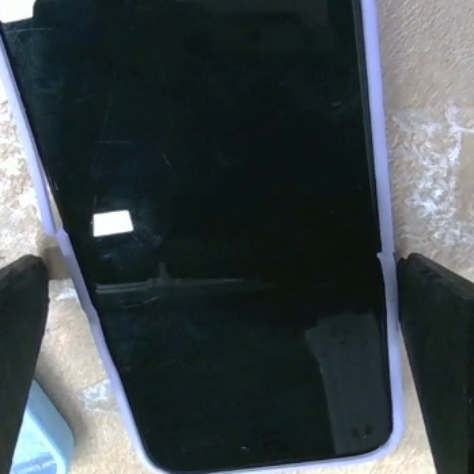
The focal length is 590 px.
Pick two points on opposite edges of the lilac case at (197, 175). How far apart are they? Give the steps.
Physical size ≈ 7.7 cm
Edges: (37, 191), (387, 157)
Size in the image = sqrt((387 - 37)^2 + (191 - 157)^2) = 352 px
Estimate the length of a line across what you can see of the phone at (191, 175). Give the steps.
Physical size ≈ 7.6 cm
Edges: (38, 192), (387, 155)
Size in the image = sqrt((387 - 38)^2 + (192 - 155)^2) = 351 px
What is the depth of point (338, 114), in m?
0.12
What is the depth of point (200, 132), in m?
0.12
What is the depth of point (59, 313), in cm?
15.9
